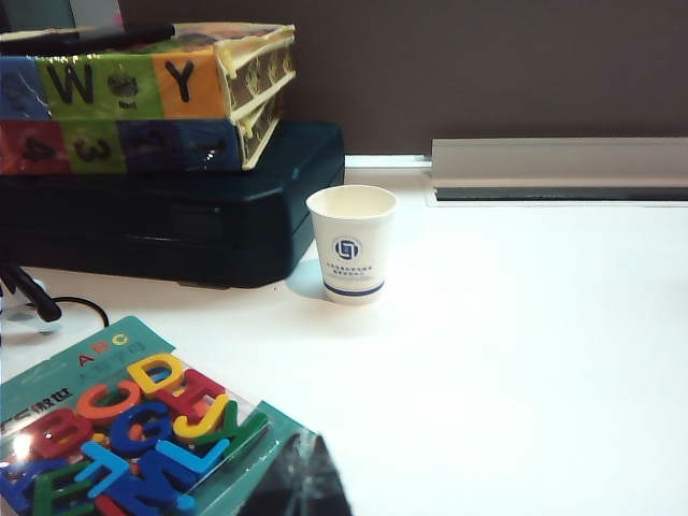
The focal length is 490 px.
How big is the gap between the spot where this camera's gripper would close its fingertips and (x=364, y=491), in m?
0.188

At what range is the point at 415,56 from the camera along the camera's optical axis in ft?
2.121

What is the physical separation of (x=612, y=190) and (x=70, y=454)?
2.123ft

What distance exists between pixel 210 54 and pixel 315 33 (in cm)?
30.1

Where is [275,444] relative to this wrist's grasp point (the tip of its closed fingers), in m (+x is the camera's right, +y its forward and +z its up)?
(-0.031, 0.159, -0.058)

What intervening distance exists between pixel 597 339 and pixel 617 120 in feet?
1.428

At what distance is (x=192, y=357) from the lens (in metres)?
0.360

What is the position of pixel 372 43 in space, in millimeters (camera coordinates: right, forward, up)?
(25, 641, 283)

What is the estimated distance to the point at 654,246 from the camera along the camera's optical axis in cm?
49.7

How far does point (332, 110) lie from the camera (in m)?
0.689

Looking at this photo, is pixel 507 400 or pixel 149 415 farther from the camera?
pixel 507 400

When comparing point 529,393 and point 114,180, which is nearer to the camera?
point 529,393

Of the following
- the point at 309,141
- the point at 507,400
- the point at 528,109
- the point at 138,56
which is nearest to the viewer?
the point at 507,400

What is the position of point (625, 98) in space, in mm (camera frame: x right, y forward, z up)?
(366, 660, 217)

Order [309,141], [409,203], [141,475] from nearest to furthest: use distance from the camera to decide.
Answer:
[141,475]
[309,141]
[409,203]

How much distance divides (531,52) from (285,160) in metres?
0.379

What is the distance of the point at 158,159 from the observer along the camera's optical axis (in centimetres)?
44.0

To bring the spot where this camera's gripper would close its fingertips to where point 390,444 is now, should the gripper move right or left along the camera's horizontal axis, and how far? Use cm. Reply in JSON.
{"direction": "right", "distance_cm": 3.1}

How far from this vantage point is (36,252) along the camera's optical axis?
0.475 m

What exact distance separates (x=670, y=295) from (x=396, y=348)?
249 millimetres

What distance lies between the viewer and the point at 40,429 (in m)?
0.252

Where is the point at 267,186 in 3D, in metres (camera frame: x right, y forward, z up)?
(-0.074, 0.422, 0.063)

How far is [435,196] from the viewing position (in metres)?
0.633

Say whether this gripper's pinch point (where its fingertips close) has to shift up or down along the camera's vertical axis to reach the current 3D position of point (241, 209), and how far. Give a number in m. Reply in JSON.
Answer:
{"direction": "up", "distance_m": 0.079}

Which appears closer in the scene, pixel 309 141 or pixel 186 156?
pixel 186 156

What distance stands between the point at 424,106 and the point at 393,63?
2.79 inches

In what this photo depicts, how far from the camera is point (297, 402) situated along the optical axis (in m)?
0.318
